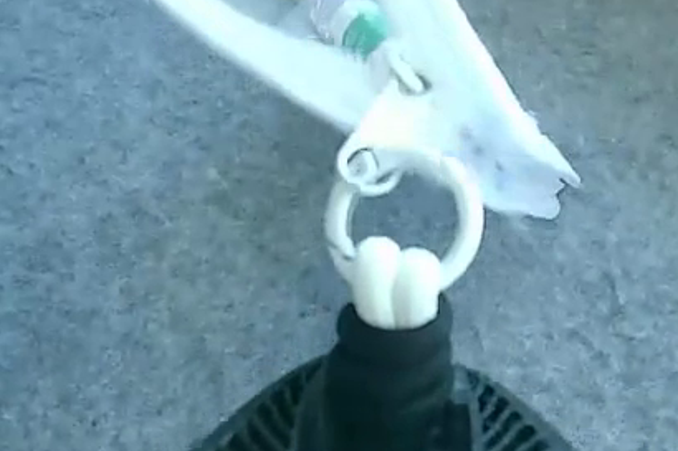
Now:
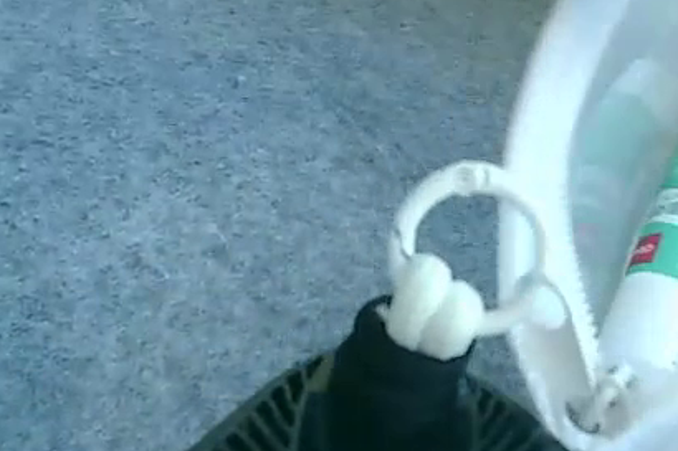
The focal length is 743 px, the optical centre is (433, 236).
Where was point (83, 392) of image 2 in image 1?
[88, 345]
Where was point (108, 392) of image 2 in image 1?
[113, 345]
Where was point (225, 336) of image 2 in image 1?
[229, 286]
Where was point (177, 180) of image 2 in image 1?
[175, 121]
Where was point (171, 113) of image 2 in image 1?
[166, 47]
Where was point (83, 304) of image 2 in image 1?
[84, 254]
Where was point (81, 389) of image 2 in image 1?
[87, 342]
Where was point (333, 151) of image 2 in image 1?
hidden
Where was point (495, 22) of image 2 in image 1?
out of view
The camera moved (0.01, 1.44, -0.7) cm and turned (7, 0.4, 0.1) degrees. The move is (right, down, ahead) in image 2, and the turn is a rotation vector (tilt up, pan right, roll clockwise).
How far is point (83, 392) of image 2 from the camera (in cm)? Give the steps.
Match in image 1: (88, 345)
Lens distortion: small
Without the rotation = (88, 345) rotated by (-7, -0.4, -0.1) degrees = (73, 441)
Parallax in y = 441 − 392 = 49 px
Pixels from centre = 441 − 236 = 205 px
Depth = (focal length × move down − pixels from centre × move ahead) ÷ parallax = (743 × 1.44 − 205 × (-0.7)) ÷ 49 = (1069.92 − (-143.5)) ÷ 49 = 1213.42 ÷ 49 = 24.8 cm
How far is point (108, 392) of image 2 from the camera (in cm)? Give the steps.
Match in image 1: (113, 345)
Lens distortion: small
Without the rotation = (113, 345) rotated by (-7, -0.4, -0.1) degrees = (99, 441)
Parallax in y = 441 − 392 = 49 px
Pixels from centre = 441 − 236 = 205 px
Depth = (focal length × move down − pixels from centre × move ahead) ÷ parallax = (743 × 1.44 − 205 × (-0.7)) ÷ 49 = (1069.92 − (-143.5)) ÷ 49 = 1213.42 ÷ 49 = 24.8 cm
